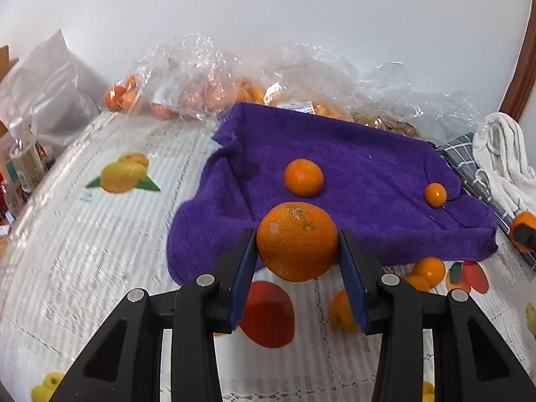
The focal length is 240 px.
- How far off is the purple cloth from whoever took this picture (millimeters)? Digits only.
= 310
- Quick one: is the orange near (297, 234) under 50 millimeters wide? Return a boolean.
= true
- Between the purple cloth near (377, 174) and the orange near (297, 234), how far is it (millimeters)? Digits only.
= 239
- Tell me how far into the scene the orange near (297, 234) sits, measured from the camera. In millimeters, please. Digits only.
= 98
